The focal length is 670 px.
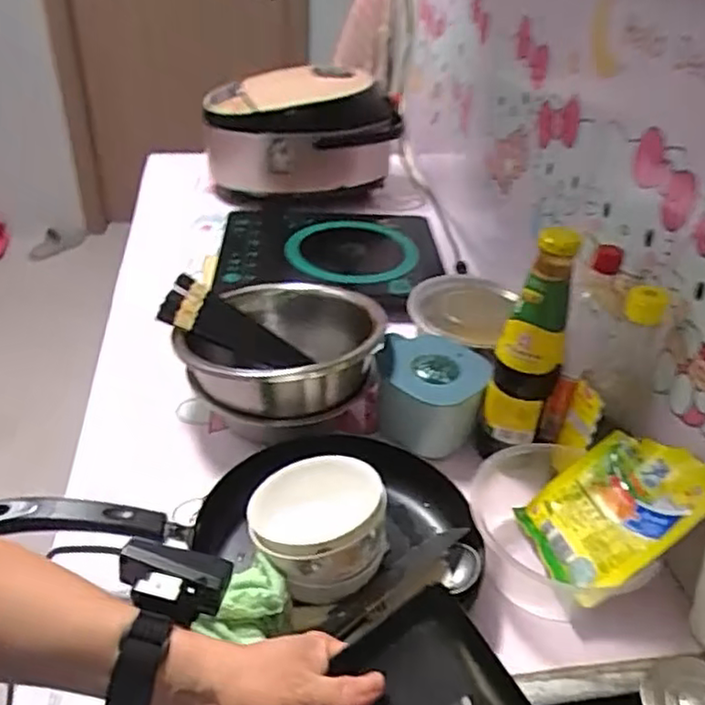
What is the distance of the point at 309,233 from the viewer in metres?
1.123

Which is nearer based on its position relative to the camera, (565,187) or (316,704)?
(316,704)

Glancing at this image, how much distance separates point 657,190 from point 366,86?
2.274 feet

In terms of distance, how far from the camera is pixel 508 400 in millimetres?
685

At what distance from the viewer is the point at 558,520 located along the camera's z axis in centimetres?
62.3

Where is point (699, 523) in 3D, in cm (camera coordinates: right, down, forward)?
(28.1, 13.9, 54.7)

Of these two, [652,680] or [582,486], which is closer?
[652,680]

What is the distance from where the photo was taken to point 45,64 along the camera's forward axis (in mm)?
2351

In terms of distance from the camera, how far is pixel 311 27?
6.769 ft

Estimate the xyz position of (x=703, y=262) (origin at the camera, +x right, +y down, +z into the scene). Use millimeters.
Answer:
(297, -76, 569)

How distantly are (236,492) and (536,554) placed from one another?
0.295m

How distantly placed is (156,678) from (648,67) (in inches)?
25.43

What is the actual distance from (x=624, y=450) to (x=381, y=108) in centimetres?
80.1

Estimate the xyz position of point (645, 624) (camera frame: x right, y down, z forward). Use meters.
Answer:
(0.250, 0.232, 0.574)

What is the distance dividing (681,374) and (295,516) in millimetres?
370

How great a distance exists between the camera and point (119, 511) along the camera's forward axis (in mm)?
565

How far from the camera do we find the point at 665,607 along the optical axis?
1.886 ft

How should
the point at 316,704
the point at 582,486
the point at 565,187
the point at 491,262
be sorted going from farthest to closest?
the point at 491,262
the point at 565,187
the point at 582,486
the point at 316,704

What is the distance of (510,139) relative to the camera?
3.088 feet

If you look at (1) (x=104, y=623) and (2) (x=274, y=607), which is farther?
(2) (x=274, y=607)

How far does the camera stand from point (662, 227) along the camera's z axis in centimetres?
63.7

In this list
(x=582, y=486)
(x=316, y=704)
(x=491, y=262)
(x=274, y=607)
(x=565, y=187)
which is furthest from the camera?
(x=491, y=262)

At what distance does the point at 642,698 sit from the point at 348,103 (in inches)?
38.47
